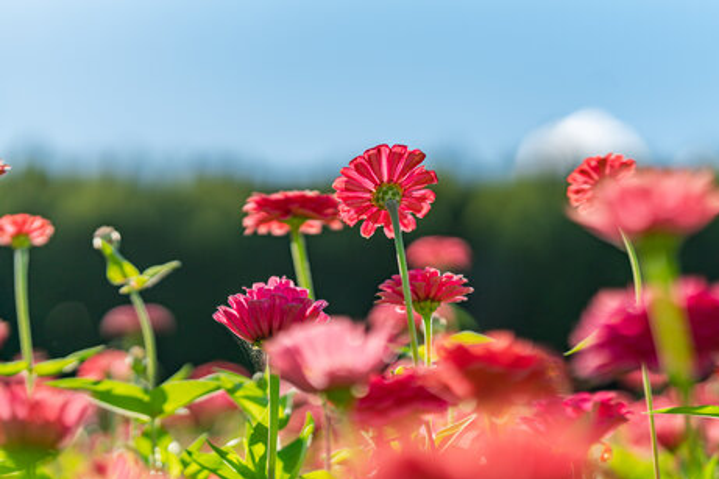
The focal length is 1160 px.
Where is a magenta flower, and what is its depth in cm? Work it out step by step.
Position in the image: (328, 354)
Opposite edges: (269, 358), (389, 351)
Apparent size = √((389 − 269)² + (358 − 351)²) = 120 px
True size ≈ 5.8 cm
Depth = focal length × true size ÷ apparent size = 1160 × 5.8 ÷ 120 = 56.1 cm
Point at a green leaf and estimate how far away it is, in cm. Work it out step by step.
Position in the image: (113, 395)
Opposite edges: (47, 383), (153, 409)
Apparent size = √((153 − 47)² + (409 − 383)²) = 109 px
True size ≈ 7.6 cm
Depth = focal length × true size ÷ apparent size = 1160 × 7.6 ÷ 109 = 80.9 cm
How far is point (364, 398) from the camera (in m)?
0.586
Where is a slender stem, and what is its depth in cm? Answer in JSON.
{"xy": [646, 387], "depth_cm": 72.4}
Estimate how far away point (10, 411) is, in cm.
62.2
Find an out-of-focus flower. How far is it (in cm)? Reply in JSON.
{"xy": [707, 319], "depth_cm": 56.2}
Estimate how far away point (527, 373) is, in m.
0.558
